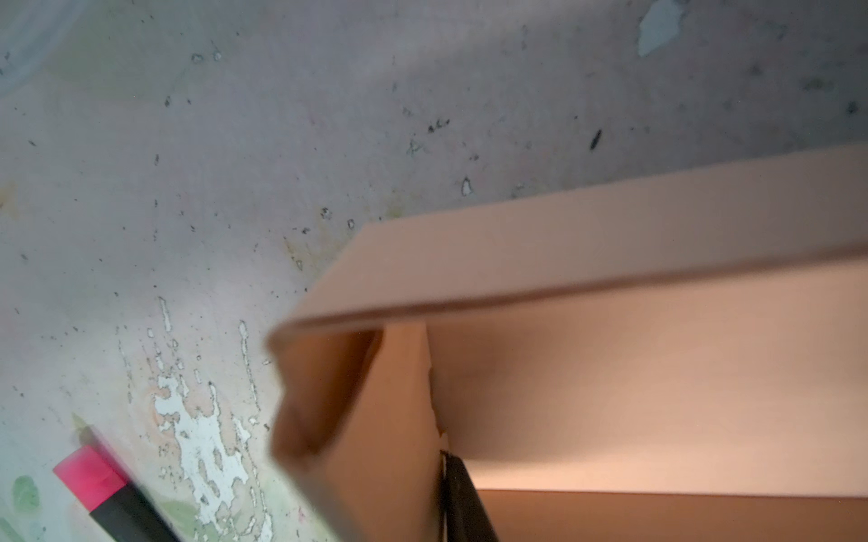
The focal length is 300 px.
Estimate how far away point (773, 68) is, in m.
0.074
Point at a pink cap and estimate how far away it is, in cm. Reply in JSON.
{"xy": [82, 471], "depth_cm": 17.4}
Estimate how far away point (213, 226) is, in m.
0.125
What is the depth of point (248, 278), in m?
0.127
